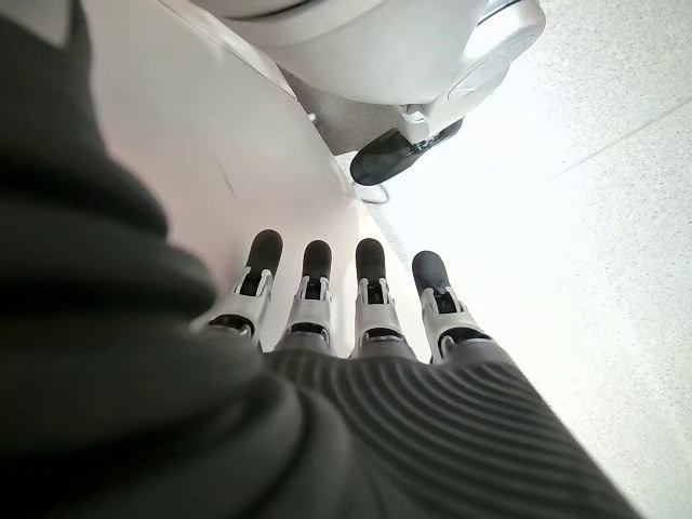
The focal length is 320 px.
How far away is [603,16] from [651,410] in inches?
22.21

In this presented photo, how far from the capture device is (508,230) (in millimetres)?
485

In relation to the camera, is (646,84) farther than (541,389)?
No

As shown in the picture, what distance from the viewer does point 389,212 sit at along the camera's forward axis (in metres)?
0.524

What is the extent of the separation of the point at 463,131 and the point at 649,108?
22.8 centimetres

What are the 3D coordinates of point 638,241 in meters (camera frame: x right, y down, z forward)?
(0.444, -0.029, 0.444)

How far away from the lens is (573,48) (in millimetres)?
418

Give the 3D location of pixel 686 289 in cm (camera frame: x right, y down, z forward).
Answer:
(51.2, 3.8, 43.8)

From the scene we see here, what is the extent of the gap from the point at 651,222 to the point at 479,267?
225 millimetres

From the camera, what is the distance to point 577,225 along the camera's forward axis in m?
0.461

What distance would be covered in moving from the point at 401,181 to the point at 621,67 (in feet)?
1.004

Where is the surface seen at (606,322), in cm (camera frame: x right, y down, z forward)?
(42.5, 9.0, 47.5)

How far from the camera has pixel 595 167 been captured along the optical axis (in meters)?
0.440

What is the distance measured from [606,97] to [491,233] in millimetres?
220

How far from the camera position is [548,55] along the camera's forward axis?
427 millimetres

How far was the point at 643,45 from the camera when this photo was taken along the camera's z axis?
0.395m

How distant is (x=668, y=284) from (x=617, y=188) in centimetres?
15.6

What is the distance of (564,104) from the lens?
43.4 centimetres

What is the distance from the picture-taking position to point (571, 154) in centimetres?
44.4
